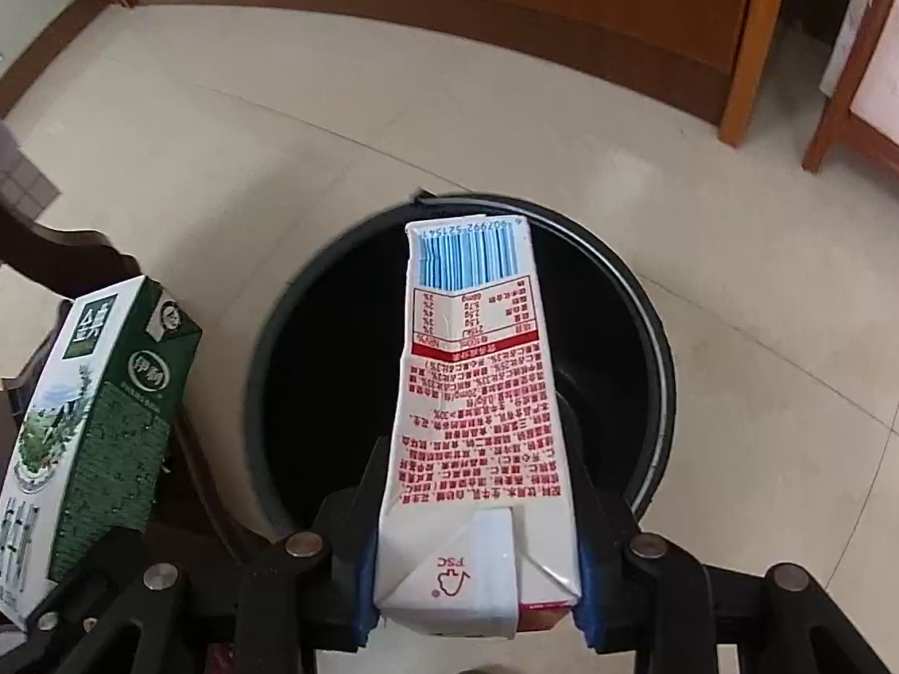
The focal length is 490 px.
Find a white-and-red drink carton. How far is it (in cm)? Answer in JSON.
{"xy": [479, 415], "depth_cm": 9.8}
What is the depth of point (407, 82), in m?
0.72
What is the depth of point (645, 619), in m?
0.06
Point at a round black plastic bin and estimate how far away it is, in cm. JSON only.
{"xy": [626, 296], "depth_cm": 25.4}
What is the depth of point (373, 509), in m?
0.09
